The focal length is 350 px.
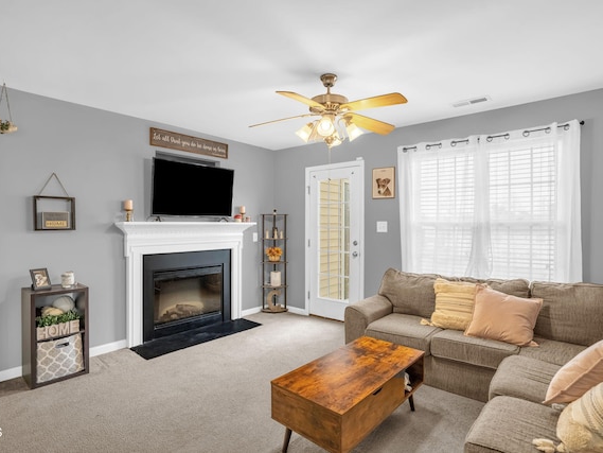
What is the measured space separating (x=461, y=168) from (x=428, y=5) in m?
2.21

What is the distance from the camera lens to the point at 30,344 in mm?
2924

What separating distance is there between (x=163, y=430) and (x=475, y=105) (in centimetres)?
381

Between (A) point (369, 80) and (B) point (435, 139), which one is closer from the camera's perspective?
(A) point (369, 80)

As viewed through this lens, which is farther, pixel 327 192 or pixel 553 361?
pixel 327 192

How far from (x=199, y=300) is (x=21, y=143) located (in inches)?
98.4

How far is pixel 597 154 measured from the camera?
3.05 metres

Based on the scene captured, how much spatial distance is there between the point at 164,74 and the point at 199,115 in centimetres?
102

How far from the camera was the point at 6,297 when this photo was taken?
10.0 ft

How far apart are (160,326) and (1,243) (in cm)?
175

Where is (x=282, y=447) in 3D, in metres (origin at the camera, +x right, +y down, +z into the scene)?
(-0.11, 1.31, 2.10)

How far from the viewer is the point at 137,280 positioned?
3.90m

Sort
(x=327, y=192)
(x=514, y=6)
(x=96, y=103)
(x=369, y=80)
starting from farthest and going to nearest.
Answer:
(x=327, y=192) > (x=96, y=103) > (x=369, y=80) > (x=514, y=6)

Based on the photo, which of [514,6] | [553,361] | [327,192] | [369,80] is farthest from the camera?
[327,192]

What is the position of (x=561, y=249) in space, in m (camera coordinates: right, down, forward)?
(2.37, 0.21, 3.18)

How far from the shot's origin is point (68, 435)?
226 centimetres

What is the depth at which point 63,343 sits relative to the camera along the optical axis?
9.96 feet

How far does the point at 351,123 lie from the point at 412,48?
69 centimetres

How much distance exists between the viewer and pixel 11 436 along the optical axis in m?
2.25

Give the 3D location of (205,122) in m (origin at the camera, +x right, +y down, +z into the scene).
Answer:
(-1.11, -1.20, 4.08)

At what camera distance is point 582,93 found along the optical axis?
10.2ft

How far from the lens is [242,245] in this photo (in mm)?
4993

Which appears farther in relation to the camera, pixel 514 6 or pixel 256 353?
pixel 256 353
